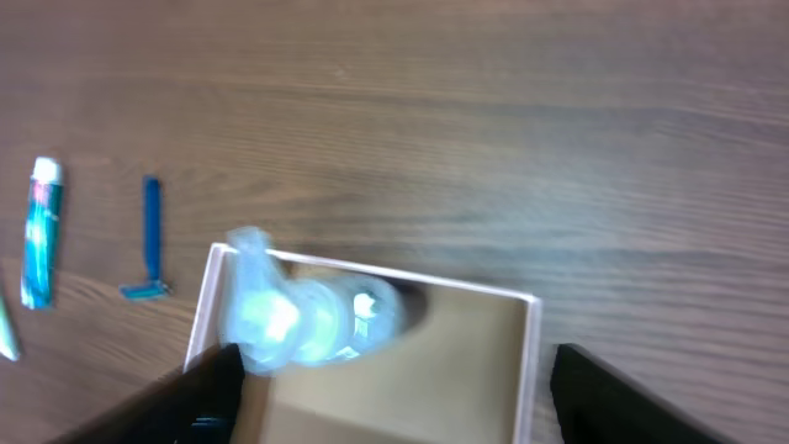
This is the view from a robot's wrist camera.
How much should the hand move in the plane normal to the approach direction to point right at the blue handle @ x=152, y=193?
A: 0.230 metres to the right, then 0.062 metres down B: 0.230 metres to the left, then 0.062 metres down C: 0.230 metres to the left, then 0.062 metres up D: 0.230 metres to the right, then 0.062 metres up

B

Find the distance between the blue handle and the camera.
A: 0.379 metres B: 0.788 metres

A

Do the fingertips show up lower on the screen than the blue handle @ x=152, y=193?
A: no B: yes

B

